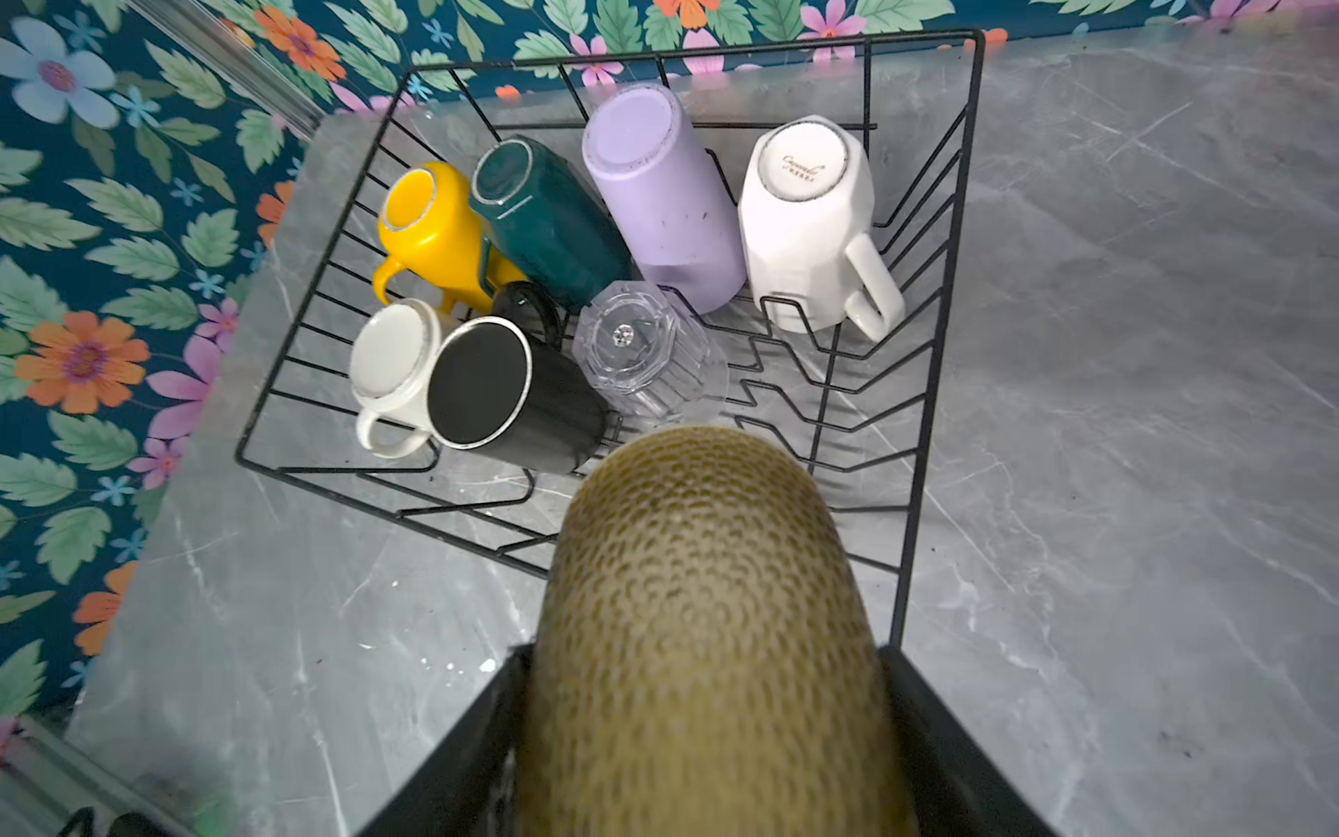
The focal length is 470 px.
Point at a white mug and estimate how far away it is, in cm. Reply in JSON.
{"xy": [806, 201], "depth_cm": 23.5}
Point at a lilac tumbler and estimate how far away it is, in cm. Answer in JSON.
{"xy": [653, 169], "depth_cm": 24.8}
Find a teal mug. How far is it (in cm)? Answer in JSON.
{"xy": [551, 228], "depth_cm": 31.2}
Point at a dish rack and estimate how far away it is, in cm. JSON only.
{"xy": [830, 393], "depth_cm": 34.6}
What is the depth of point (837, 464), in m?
0.33
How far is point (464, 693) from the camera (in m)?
0.37
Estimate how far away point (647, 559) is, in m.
0.08
